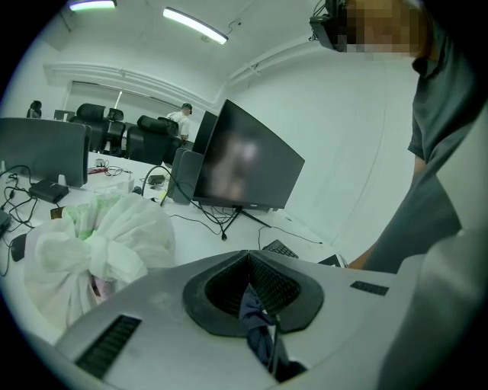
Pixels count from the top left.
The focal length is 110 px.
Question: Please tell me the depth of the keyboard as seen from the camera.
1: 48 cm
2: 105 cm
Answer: 1

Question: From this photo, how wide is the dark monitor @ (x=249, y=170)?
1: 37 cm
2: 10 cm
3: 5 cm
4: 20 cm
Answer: 1

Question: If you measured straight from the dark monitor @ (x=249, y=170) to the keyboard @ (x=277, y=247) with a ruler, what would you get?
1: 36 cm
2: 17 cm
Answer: 1

